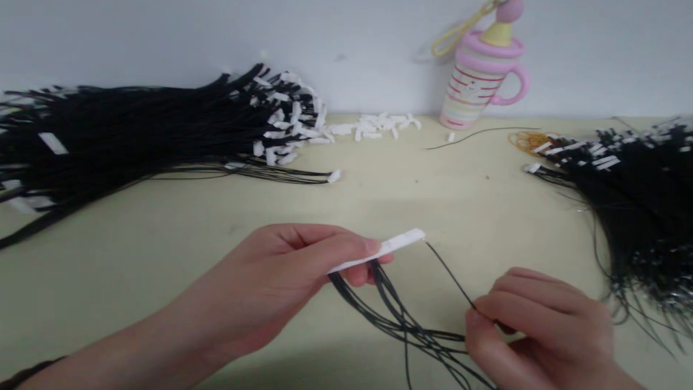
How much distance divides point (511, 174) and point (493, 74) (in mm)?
202

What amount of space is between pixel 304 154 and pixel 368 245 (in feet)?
0.949

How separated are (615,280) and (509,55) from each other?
419mm

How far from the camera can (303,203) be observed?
311 millimetres

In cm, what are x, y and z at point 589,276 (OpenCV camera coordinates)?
(28.8, 13.0, 20.6)

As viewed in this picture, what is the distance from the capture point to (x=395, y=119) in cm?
44.6

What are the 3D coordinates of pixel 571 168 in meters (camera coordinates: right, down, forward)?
(0.381, -0.063, 0.318)

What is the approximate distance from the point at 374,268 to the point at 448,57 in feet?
1.518

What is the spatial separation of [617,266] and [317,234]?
0.366 m

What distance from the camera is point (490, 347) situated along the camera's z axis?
0.093 metres

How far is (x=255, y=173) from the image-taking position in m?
0.341

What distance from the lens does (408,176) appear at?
340mm

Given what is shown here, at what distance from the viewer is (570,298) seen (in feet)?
0.302

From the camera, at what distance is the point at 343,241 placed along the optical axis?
12.0cm

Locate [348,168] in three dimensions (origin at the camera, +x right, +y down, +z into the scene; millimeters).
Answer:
(5, -53, 359)

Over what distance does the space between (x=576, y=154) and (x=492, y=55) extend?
261 millimetres

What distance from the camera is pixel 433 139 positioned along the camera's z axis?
1.317ft

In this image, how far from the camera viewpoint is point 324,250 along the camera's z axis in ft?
0.383
